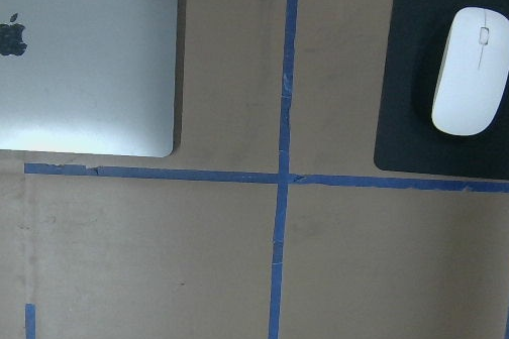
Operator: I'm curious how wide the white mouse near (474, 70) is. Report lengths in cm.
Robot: Roughly 6.0 cm
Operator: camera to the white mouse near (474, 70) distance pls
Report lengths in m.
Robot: Roughly 0.411 m
